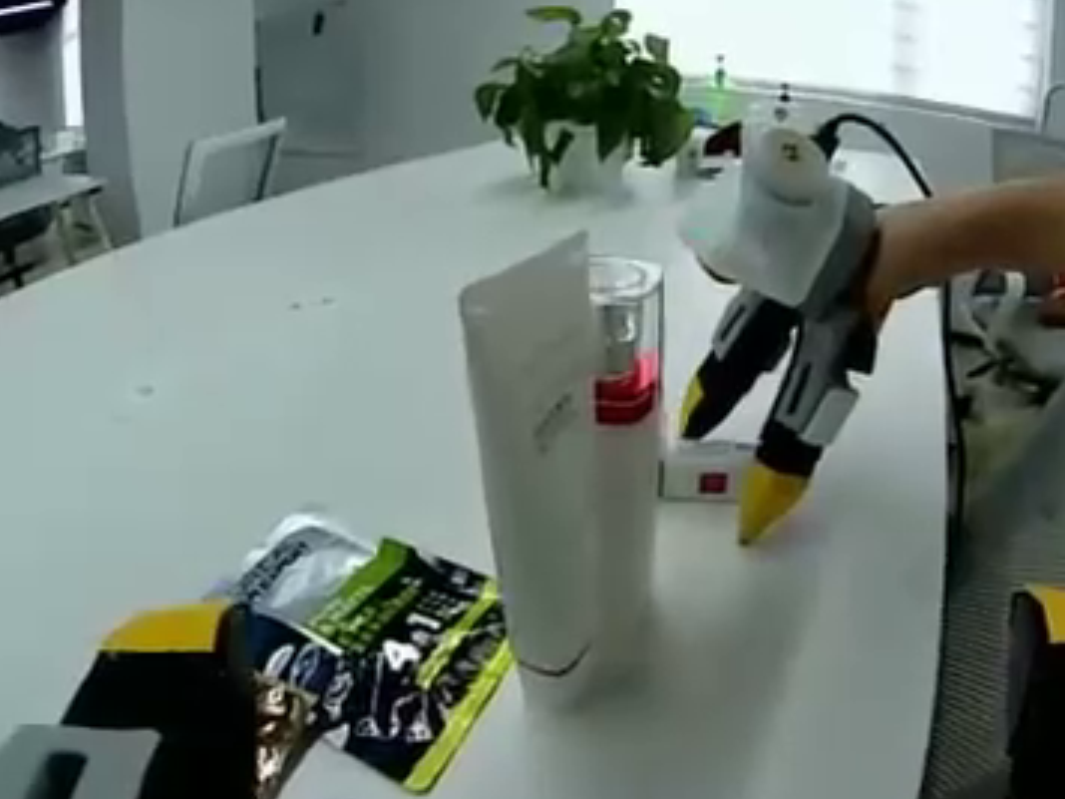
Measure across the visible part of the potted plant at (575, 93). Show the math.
Actual size ~ 33.3 cm
Edge pixels: (491, 121), (667, 63)
Apparent size = sqrt((667 - 491)**2 + (121 - 63)**2) = 185 px
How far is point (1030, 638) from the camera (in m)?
0.080
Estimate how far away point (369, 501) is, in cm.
33.7
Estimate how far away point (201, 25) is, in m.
2.108
